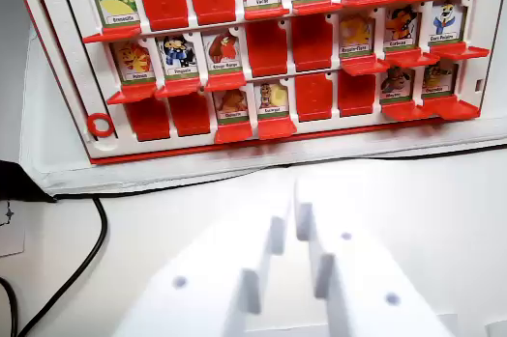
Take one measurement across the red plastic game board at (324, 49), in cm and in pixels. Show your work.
Real size ≈ 29.6 cm
Opposite edges: (45, 49), (489, 49)
Size in the image = 489 − 45 = 444 px
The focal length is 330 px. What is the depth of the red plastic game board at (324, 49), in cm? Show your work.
Depth = focal length × real size ÷ size in the image = 330 × 29.6 ÷ 444 = 22.0 cm
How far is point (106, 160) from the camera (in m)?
0.27
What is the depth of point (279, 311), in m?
0.25
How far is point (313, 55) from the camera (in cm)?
23.9
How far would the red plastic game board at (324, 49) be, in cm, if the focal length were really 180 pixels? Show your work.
Depth = focal length × real size ÷ size in the image = 180 × 29.6 ÷ 444 = 12.0 cm
